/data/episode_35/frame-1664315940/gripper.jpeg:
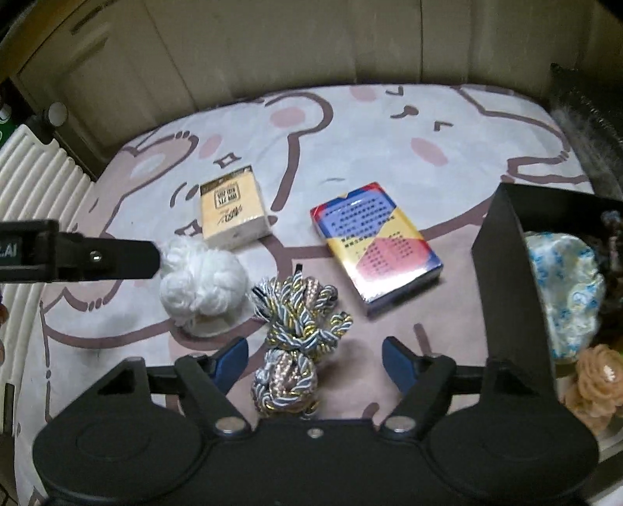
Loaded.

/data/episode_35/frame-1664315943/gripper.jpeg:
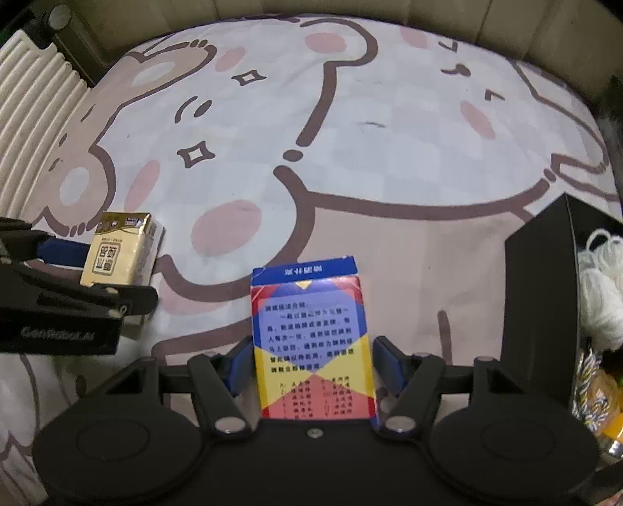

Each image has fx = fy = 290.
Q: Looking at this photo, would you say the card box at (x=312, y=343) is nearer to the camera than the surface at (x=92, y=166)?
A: Yes
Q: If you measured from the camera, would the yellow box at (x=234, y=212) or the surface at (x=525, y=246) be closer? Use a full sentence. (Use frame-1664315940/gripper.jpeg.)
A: Of the yellow box at (x=234, y=212) and the surface at (x=525, y=246), the one in front from the camera's view is the surface at (x=525, y=246).
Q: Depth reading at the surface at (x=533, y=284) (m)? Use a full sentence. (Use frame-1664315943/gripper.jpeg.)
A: In camera coordinates, the surface at (x=533, y=284) has a depth of 0.134 metres.
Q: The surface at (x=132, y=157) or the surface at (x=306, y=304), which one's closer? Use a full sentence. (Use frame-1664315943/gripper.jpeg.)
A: The nearer to the camera, of the surface at (x=306, y=304) and the surface at (x=132, y=157), is the surface at (x=306, y=304).
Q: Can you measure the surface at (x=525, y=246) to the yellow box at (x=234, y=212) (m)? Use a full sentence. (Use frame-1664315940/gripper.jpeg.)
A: Going straight from the surface at (x=525, y=246) to the yellow box at (x=234, y=212) covers 0.200 metres.
